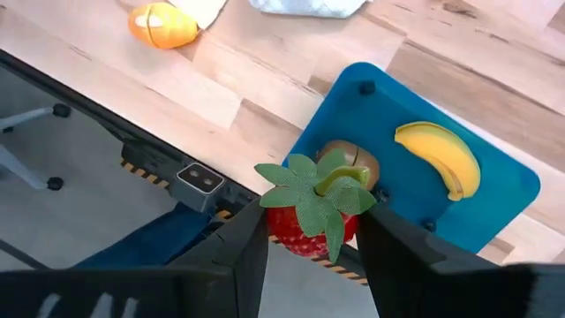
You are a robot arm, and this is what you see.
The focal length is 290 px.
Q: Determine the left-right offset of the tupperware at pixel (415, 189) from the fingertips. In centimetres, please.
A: Right by 12.6 cm
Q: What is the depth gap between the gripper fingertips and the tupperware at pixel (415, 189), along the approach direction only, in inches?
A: Around 7.1 in
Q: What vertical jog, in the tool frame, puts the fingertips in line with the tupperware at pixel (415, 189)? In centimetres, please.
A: Down by 8.3 cm
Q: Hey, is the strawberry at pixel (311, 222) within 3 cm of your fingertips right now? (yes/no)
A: Yes
